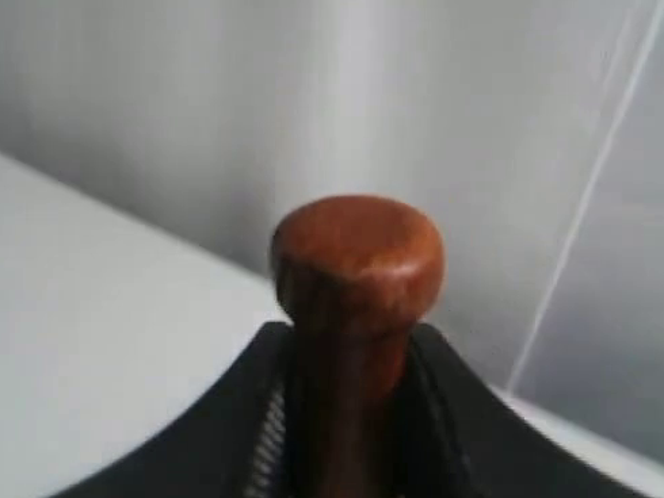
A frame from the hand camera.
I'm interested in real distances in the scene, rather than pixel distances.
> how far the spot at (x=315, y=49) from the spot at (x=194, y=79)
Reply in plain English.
approx 14.9 cm
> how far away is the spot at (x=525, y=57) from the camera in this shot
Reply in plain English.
Its depth is about 46.6 cm.
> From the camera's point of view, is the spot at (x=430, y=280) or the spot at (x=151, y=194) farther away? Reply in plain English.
That would be the spot at (x=151, y=194).
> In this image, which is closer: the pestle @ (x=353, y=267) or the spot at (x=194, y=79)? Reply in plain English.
Going with the pestle @ (x=353, y=267).
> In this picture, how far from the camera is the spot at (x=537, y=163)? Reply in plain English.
It's about 49.1 cm away.
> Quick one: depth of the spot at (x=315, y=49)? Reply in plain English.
Somewhere near 55.7 cm.
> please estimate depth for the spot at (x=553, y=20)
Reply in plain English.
The depth is 44.8 cm.
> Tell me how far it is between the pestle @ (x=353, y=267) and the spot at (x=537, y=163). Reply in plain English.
That's roughly 43.1 cm.
